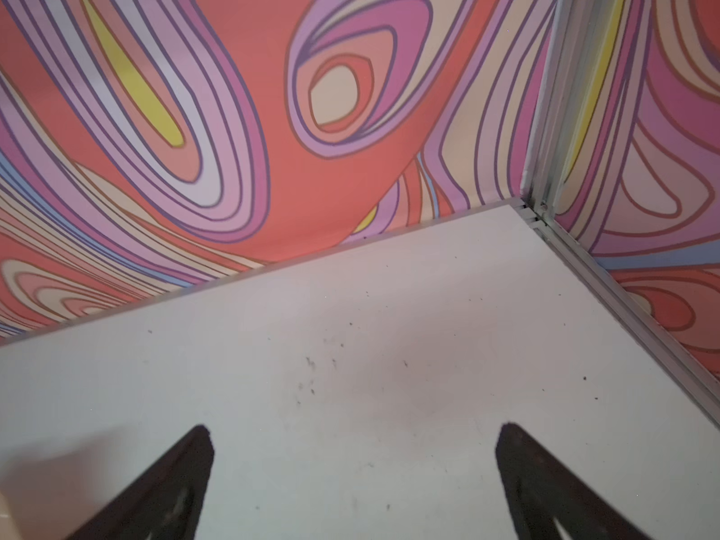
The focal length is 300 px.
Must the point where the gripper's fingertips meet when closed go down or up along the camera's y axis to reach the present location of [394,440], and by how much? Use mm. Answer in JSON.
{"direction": "down", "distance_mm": 88}

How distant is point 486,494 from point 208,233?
1.390 feet

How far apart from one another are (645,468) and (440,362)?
0.505ft

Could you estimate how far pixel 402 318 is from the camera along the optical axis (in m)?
0.343

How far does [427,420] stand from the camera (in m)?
0.268

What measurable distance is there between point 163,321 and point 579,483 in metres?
0.473

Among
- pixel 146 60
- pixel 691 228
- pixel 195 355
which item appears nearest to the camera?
pixel 691 228

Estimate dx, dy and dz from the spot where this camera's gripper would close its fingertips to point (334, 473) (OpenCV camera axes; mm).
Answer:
(-18, 110, 161)

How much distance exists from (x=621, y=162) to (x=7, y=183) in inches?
27.57

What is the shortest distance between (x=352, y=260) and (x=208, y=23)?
0.285 meters

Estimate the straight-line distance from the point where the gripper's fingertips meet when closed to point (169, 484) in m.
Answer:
0.048

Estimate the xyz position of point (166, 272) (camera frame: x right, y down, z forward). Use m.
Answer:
(-0.299, 0.004, 0.459)

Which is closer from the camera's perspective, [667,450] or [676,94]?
[667,450]

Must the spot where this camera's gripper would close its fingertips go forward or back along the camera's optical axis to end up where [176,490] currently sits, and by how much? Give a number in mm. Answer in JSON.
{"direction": "back", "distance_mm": 20}

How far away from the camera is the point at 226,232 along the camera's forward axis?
43.3 cm

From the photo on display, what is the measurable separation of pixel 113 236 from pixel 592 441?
572 millimetres

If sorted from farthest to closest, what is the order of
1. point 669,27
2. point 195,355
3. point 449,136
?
1. point 449,136
2. point 195,355
3. point 669,27

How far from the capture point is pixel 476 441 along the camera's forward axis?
9.90 inches

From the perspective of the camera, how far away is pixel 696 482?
0.213 m

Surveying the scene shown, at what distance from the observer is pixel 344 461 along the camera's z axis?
0.852ft

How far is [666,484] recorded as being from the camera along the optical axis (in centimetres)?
21.5

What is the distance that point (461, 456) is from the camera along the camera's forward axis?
0.246m

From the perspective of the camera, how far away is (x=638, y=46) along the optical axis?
28.4 centimetres

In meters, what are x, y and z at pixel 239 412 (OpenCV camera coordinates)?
(-0.123, 0.136, 0.305)

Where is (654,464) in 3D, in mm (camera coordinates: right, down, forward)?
(209, 129, 222)

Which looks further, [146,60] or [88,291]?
[88,291]

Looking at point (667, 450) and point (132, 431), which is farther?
point (132, 431)
